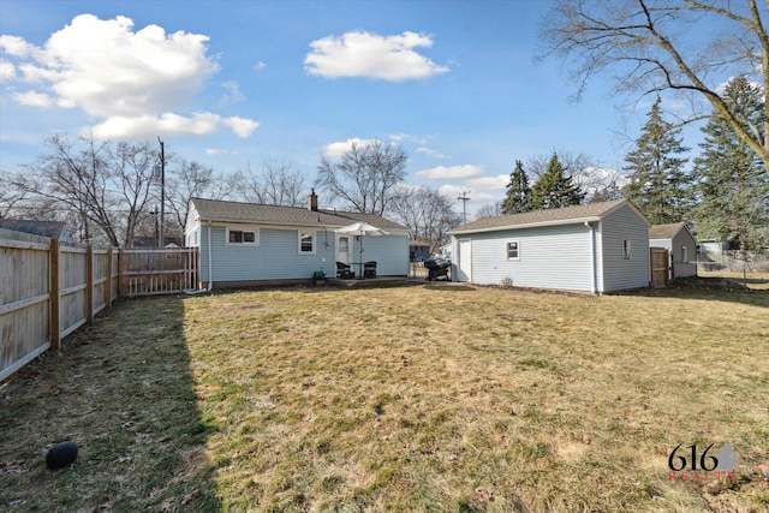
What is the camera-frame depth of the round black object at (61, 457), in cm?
246.3
